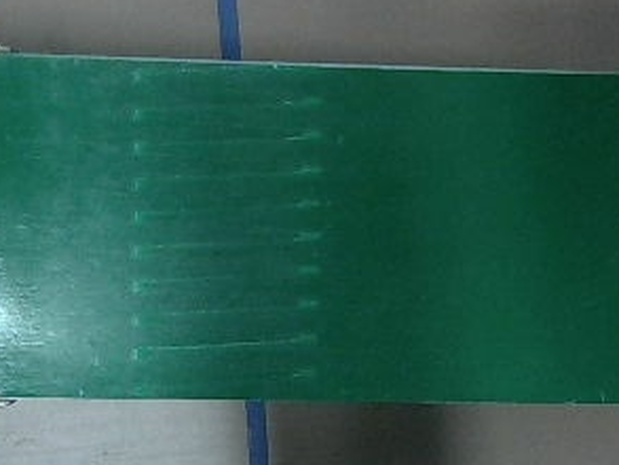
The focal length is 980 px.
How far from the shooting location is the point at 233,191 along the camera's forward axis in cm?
43.5

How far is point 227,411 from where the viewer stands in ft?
1.66

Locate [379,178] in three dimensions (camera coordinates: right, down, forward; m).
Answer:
(0.031, -0.024, 0.441)

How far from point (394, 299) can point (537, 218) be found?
0.247 ft

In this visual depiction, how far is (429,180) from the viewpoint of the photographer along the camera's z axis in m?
0.44

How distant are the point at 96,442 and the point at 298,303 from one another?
14.6cm

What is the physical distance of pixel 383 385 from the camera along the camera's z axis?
0.44 metres

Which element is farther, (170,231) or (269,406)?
(269,406)

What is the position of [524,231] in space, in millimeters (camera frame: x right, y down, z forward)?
(98, 0, 448)

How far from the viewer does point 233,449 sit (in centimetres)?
50.7

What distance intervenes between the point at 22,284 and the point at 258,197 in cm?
11.1

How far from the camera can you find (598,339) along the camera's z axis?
0.45m

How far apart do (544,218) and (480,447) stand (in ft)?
0.46

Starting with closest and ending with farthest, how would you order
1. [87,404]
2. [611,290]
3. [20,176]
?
[20,176]
[611,290]
[87,404]

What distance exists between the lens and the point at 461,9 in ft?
1.69

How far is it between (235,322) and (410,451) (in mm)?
142

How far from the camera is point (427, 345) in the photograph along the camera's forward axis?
44.3 cm

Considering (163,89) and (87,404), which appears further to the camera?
(87,404)

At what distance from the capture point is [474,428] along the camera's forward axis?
1.703ft

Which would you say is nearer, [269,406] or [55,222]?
[55,222]

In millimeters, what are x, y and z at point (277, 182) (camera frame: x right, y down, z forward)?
(-14, -22, 437)

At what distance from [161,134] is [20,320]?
10.3 centimetres

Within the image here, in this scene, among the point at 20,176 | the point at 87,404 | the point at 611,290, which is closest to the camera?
the point at 20,176
